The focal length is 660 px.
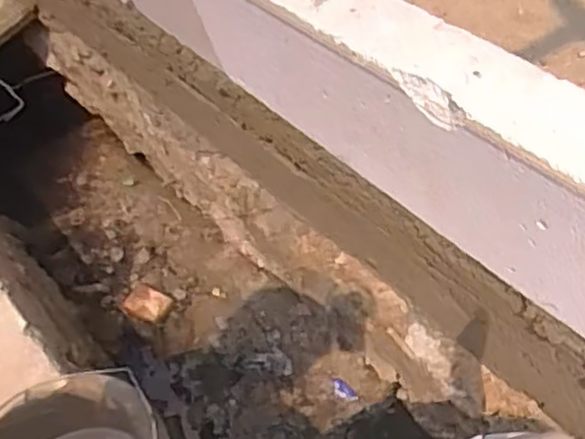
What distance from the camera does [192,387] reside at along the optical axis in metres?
1.477

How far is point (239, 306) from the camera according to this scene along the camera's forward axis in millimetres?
1595

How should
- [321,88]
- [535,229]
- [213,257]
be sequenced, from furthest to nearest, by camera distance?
1. [213,257]
2. [321,88]
3. [535,229]

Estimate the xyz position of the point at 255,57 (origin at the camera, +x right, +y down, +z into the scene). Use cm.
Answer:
(-3.9, -19.2, 80.2)

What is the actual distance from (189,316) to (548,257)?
120.2cm

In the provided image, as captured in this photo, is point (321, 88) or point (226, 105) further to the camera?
point (226, 105)

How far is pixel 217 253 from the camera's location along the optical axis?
1.680 m

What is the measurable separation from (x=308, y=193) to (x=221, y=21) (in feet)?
0.815

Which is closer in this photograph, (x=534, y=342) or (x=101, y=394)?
(x=534, y=342)

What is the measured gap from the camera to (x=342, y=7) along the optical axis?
0.599 metres

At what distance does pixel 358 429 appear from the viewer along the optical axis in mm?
1265

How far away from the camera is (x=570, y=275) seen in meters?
0.483

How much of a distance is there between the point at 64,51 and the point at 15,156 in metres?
0.358

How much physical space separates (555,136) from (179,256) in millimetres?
1415

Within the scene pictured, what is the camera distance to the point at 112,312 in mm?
1677

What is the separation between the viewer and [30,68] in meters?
1.808

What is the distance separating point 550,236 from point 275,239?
2.009ft

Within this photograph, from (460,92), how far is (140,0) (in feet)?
2.449

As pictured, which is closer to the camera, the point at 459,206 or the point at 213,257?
the point at 459,206

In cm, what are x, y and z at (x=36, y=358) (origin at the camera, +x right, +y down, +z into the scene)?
(-34.7, 19.5, 106.0)

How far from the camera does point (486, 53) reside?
49.9cm

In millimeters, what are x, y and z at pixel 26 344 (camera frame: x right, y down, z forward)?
(-372, 179, 1093)

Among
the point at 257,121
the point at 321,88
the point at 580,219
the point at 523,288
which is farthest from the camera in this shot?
the point at 257,121
